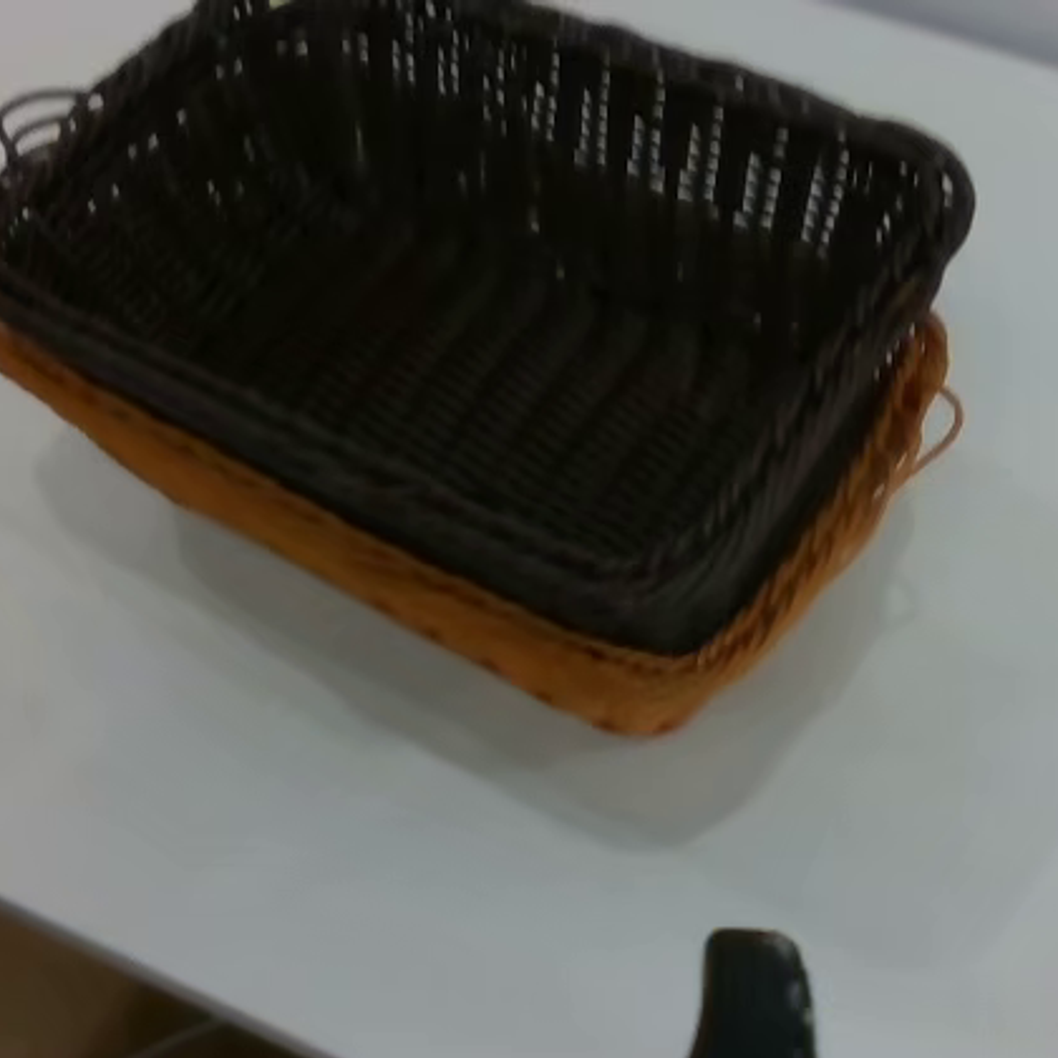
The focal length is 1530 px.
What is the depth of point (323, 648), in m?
0.57
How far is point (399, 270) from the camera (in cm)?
63.2
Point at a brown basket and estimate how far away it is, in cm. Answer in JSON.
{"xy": [628, 691], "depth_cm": 46.1}
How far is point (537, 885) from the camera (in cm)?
51.6
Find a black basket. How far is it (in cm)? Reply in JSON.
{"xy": [545, 290], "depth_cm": 62.3}
